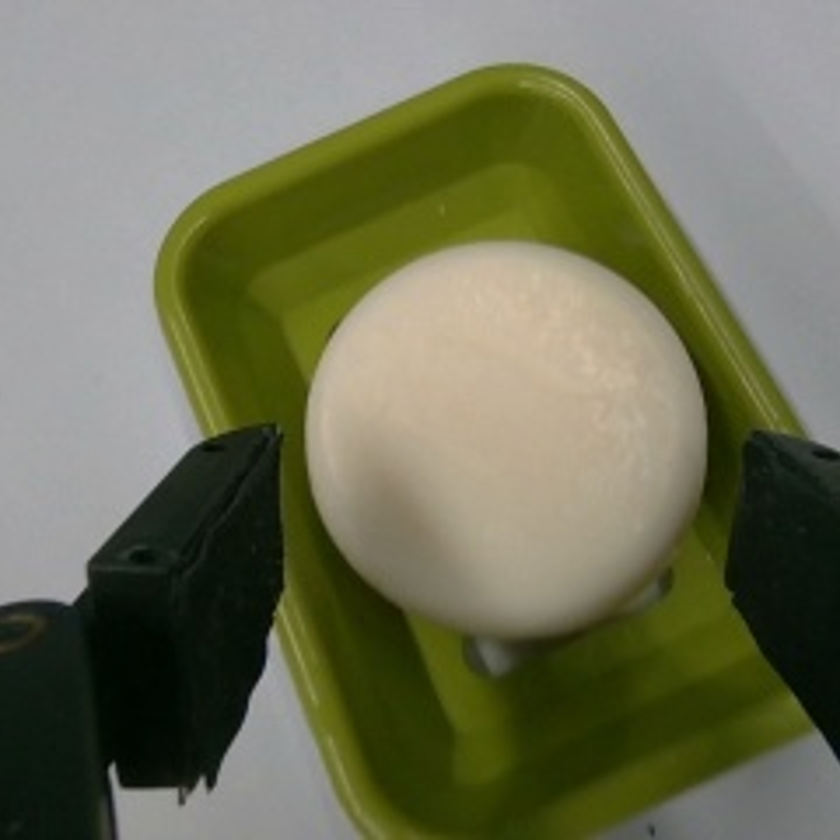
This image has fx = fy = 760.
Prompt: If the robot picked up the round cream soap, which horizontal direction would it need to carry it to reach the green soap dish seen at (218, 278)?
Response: left

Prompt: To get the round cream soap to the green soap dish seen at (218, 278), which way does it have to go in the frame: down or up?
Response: up

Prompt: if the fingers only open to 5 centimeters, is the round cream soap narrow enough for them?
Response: nope

